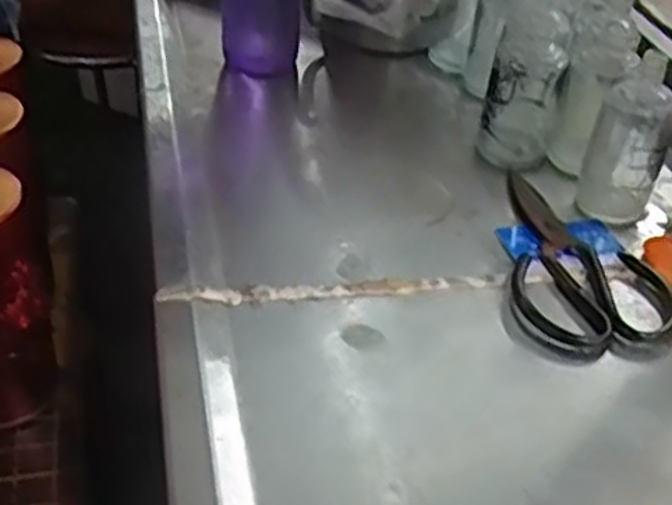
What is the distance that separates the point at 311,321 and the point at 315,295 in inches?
0.80

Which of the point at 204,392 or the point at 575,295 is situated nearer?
the point at 204,392

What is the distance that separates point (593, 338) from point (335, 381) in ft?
0.553

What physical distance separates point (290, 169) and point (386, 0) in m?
0.173

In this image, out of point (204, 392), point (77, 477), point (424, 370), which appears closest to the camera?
point (204, 392)

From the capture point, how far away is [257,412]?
0.506 metres

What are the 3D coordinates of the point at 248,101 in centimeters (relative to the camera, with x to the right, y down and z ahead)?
(-7.8, -13.5, 80.4)

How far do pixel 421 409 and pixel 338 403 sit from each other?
0.052 m

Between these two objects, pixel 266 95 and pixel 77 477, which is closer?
pixel 77 477

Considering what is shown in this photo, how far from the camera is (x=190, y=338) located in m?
0.535

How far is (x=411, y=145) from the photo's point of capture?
79.4 centimetres

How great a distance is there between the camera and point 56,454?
624 mm

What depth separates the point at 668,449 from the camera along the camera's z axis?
0.614 metres

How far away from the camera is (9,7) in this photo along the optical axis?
1471mm

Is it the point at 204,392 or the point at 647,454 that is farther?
the point at 647,454

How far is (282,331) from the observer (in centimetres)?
56.0

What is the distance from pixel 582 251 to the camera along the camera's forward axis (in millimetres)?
661

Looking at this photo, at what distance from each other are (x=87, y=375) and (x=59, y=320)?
52 mm

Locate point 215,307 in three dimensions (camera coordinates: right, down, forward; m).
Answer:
(-0.075, 0.034, 0.562)

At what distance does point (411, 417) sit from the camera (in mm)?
536

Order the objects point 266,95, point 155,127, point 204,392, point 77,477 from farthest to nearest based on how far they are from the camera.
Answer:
point 266,95 → point 155,127 → point 77,477 → point 204,392

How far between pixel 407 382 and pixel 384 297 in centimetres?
6.7

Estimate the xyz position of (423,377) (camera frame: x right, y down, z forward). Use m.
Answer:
(0.053, 0.076, 0.554)
